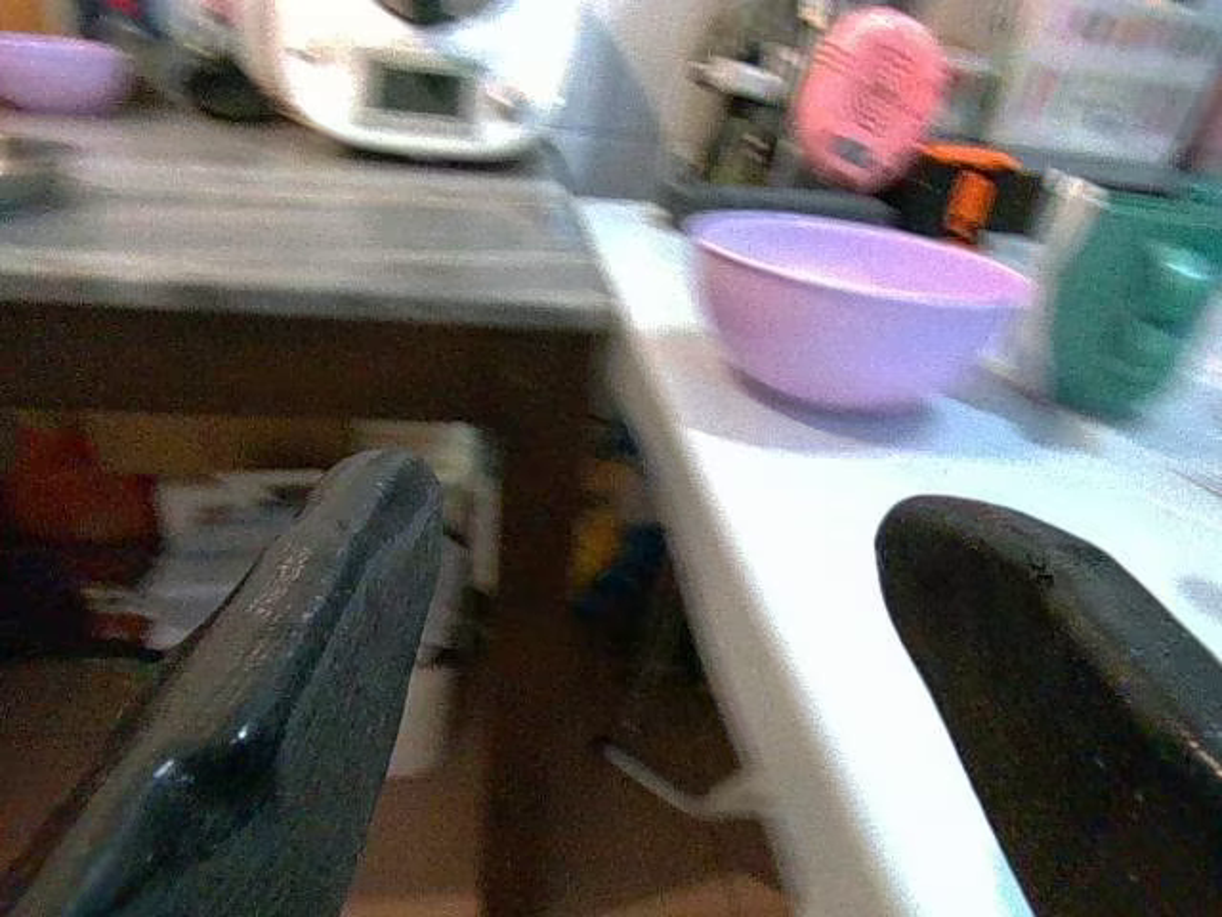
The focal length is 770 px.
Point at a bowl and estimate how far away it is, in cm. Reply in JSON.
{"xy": [848, 306], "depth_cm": 27.5}
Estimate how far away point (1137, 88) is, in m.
0.785
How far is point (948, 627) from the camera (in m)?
0.088
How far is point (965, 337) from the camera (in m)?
0.281
